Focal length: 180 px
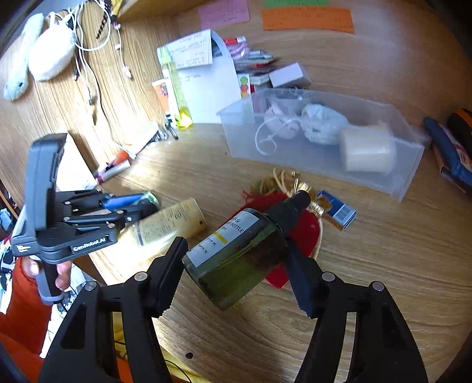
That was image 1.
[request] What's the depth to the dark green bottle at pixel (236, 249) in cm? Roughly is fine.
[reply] Estimated at 9 centimeters.
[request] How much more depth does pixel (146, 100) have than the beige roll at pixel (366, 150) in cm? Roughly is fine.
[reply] 23 centimeters more distance.
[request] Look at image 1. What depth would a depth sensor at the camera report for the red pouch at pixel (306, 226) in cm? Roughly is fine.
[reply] Estimated at 14 centimeters.
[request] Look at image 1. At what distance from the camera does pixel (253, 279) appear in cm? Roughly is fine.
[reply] About 9 centimeters from the camera.
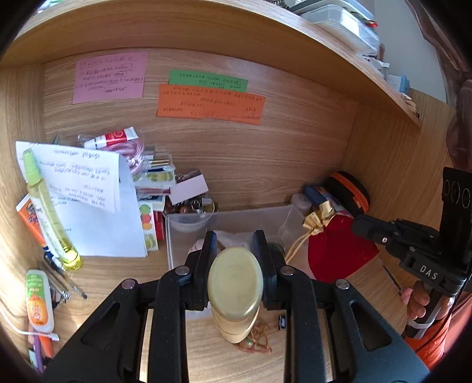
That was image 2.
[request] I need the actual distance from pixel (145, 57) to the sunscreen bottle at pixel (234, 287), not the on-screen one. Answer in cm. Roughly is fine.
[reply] Roughly 34 centimeters.
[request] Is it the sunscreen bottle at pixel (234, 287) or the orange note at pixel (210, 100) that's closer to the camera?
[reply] The sunscreen bottle sits closer.
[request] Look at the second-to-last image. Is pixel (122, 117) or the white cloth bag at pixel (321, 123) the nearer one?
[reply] The white cloth bag at pixel (321, 123) is closer.
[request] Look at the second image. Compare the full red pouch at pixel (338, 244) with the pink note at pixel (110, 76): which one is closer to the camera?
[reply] It looks like the full red pouch is nearer.
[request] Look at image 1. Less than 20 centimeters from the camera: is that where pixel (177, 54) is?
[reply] no
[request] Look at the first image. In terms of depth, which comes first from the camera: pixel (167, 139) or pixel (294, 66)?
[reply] Pretty sure it's pixel (294, 66).
